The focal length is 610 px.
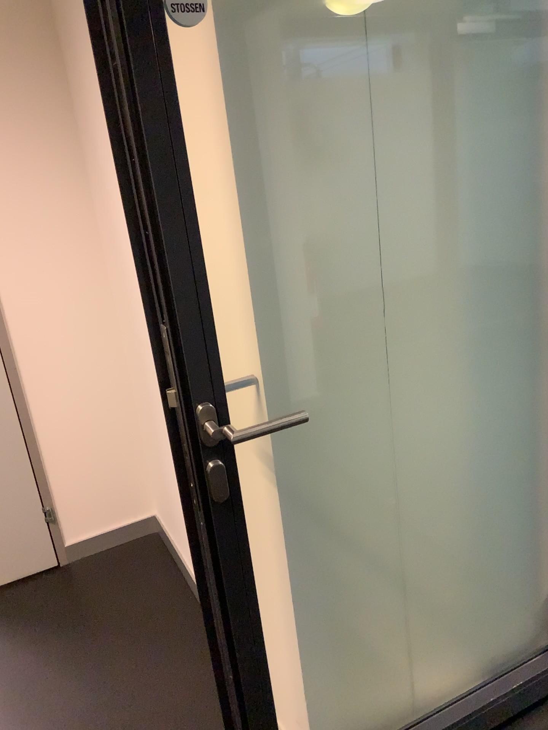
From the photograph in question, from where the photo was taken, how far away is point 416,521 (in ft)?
4.50

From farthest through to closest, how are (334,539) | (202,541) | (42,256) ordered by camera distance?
(42,256) → (334,539) → (202,541)

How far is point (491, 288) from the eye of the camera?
1.31 metres

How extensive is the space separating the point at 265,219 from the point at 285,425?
37 centimetres

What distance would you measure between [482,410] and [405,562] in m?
0.39

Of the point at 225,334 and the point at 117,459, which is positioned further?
the point at 117,459

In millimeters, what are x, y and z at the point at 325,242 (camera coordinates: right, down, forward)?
(97, -211, 1115)

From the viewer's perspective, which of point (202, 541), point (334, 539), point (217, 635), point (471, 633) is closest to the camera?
point (202, 541)

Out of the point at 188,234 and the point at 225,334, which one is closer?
the point at 188,234

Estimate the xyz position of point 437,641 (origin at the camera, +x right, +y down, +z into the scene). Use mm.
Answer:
(403, 701, 1493)

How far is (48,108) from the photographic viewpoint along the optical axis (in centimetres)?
211

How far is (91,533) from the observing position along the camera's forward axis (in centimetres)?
256

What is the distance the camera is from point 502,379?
1.38 metres

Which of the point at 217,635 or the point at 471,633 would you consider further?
the point at 471,633

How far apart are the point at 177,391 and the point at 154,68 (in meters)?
0.46

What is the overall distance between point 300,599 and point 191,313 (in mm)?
708

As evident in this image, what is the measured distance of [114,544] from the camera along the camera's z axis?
2561 mm

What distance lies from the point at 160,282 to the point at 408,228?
0.54 m

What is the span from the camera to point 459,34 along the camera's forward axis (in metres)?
1.13

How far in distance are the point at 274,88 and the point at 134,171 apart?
1.03 feet

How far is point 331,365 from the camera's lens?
1.18 m

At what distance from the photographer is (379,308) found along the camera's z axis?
1.20m

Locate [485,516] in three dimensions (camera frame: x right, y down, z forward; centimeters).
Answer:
(51, 39, 147)
